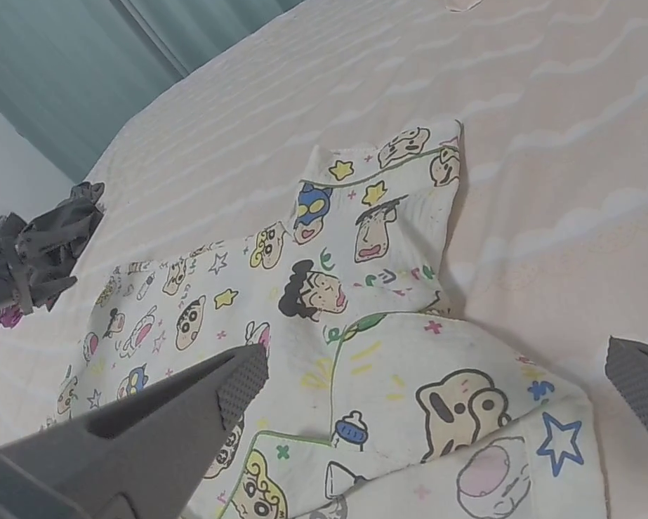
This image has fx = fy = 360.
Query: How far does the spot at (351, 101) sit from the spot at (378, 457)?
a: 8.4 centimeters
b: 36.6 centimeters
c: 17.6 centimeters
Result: b: 36.6 centimeters
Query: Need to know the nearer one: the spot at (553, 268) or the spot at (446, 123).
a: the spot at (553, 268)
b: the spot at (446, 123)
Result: a: the spot at (553, 268)
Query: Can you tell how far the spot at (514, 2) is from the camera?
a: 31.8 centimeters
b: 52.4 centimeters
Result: a: 31.8 centimeters
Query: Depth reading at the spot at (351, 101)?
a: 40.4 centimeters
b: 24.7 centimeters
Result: a: 40.4 centimeters
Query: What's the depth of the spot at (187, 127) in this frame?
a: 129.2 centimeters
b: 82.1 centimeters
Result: b: 82.1 centimeters
